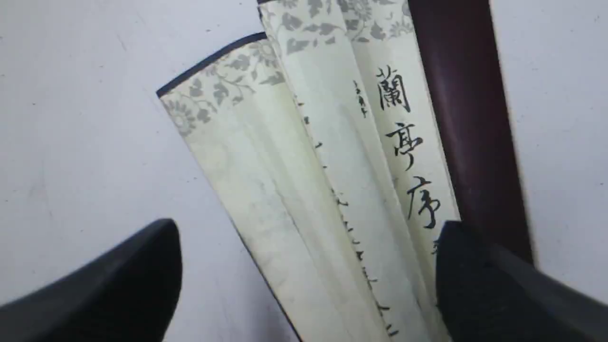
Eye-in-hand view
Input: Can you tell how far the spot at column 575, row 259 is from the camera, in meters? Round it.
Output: 0.15 meters
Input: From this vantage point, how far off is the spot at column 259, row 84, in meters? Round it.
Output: 0.19 meters
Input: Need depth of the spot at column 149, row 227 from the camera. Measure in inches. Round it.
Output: 4 inches
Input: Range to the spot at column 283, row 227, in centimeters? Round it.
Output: 19 centimeters
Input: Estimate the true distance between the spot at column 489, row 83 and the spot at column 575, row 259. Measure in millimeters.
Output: 69 millimeters
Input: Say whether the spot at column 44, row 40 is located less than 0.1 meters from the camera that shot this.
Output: no
